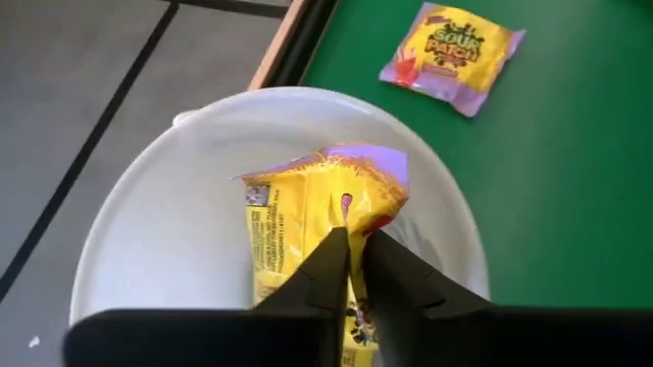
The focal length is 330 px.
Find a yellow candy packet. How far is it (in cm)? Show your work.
Position in the image: (456, 49)
Edge pixels: (407, 36), (497, 74)
Size in pixels = √((497 − 407)² + (74 − 36)²) = 98 px
Physical size ≈ 7.3 cm
Distance from the camera = focal length × physical size / size in pixels = 330 × 7.3 / 98 = 24.6 cm
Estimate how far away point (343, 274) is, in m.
0.075
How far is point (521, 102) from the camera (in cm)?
23.2
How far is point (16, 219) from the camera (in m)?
1.442
